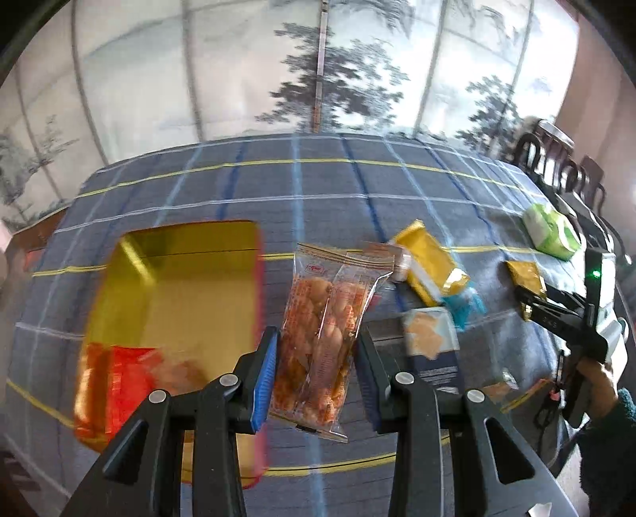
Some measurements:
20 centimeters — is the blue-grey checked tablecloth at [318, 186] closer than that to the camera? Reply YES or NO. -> NO
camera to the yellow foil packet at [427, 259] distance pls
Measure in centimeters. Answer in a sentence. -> The range from the camera to the yellow foil packet at [427, 259] is 25.7 centimeters.
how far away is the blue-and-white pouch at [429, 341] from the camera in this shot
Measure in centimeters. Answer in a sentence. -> The estimated depth of the blue-and-white pouch at [429, 341] from the camera is 20.2 centimeters.
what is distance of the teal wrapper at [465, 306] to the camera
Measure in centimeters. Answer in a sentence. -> From the viewpoint of this photo, the teal wrapper at [465, 306] is 21.8 centimeters away.
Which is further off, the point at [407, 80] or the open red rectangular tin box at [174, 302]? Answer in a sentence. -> Of the point at [407, 80] and the open red rectangular tin box at [174, 302], the more remote from the camera is the point at [407, 80].
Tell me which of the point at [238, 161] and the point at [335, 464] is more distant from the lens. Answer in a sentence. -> Checking the point at [238, 161] against the point at [335, 464], the farther from the camera turns out to be the point at [238, 161].
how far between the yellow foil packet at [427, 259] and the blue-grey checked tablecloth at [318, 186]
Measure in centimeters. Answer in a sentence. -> The yellow foil packet at [427, 259] and the blue-grey checked tablecloth at [318, 186] sit about 19.3 centimeters from each other.
